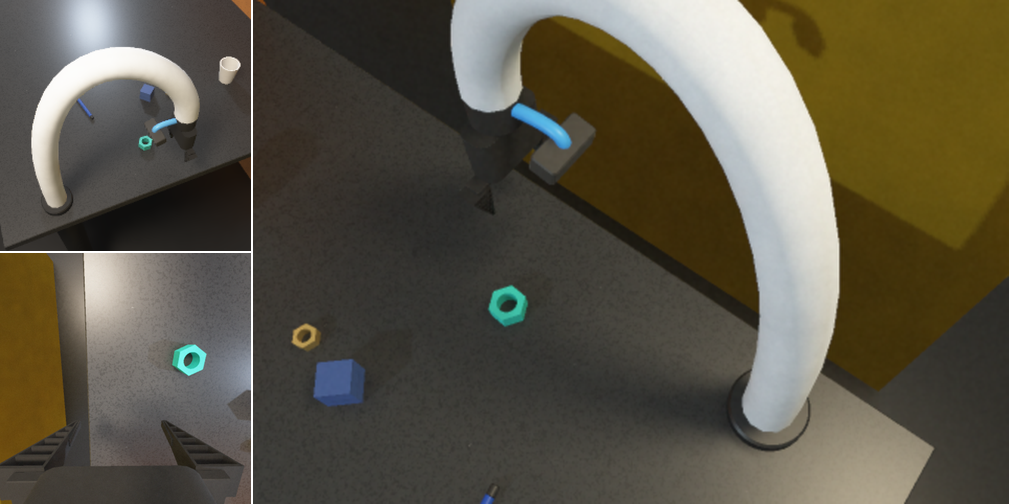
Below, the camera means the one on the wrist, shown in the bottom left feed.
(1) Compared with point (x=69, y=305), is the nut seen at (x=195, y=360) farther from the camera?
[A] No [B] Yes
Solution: A
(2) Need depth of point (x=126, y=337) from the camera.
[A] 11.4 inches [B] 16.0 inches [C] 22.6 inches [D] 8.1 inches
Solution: D
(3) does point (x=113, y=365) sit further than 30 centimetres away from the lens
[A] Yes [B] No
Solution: B
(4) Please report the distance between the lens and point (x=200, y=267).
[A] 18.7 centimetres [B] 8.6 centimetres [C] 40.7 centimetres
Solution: A
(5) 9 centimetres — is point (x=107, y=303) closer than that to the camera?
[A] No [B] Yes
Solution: A
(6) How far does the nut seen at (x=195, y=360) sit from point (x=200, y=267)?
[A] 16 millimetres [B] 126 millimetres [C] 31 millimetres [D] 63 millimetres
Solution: B
